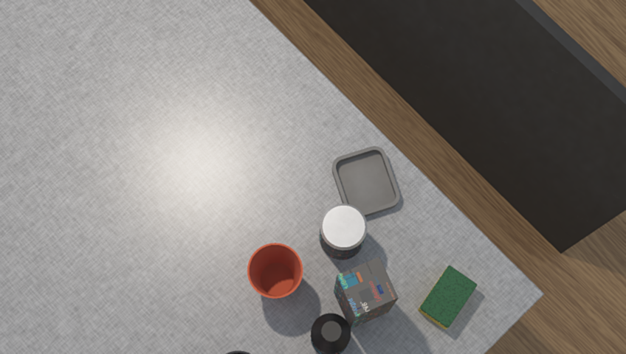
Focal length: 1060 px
distance from camera to the cup at 274,270 (meters)? Tell me briefly.

Roughly 1.75 m.

distance from camera to the sponge at 447,297 (meters)? Tell me briefly.

Roughly 1.71 m.

distance from camera to the box at 365,292 (meters)? Tell me briefly.

Roughly 1.54 m.

